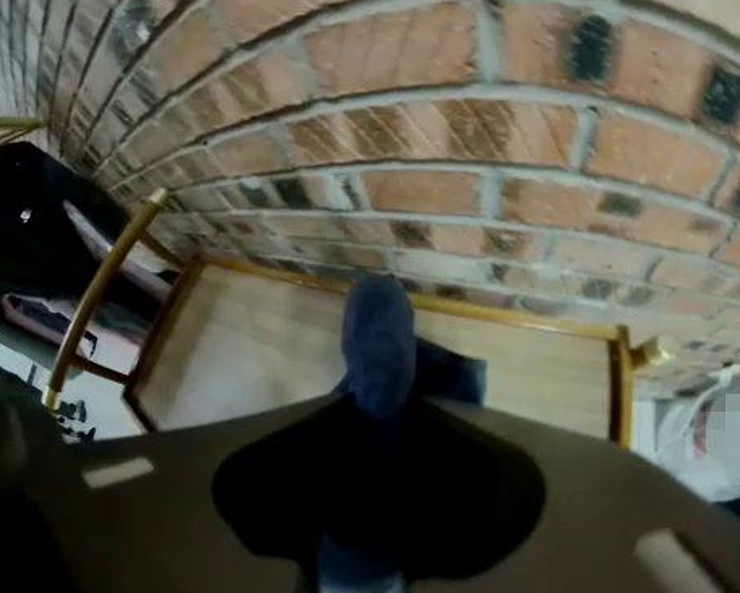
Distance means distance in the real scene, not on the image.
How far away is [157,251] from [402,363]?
47.0cm

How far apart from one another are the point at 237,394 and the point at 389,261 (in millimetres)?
260

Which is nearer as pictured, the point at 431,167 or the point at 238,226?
the point at 431,167

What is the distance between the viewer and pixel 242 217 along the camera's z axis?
13.93 inches

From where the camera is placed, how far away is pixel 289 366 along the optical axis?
0.268 m

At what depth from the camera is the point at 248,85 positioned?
0.151m

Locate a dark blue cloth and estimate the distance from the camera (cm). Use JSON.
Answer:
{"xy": [379, 342], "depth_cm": 10.0}

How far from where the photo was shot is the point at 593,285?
0.223m

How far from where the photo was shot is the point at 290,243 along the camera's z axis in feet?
1.247

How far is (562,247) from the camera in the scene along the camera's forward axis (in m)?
0.198

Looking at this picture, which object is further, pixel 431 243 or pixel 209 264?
pixel 209 264

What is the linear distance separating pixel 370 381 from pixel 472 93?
0.174 meters

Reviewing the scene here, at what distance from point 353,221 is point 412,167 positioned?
0.109 m

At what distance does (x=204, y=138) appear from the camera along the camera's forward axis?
0.716ft

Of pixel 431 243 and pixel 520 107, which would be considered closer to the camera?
pixel 520 107

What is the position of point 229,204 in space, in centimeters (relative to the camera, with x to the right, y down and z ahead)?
(-21.7, -13.8, 33.3)

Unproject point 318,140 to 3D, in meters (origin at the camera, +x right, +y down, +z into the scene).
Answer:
(-0.046, -0.136, 0.189)

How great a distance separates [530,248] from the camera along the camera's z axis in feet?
0.715
